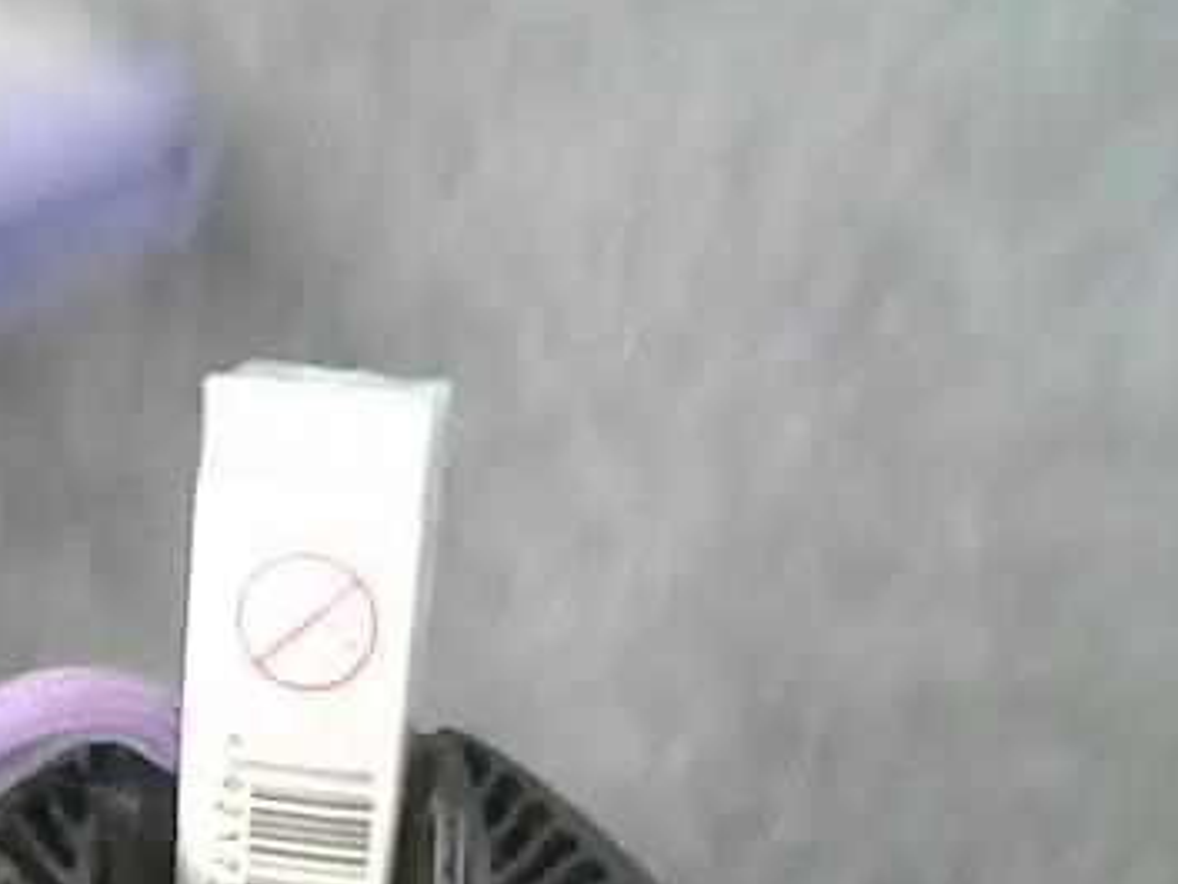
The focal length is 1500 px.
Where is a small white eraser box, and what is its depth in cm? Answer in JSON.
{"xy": [302, 725], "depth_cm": 11.3}
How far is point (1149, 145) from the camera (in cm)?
33.3
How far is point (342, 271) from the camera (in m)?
0.304
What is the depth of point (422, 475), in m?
0.107
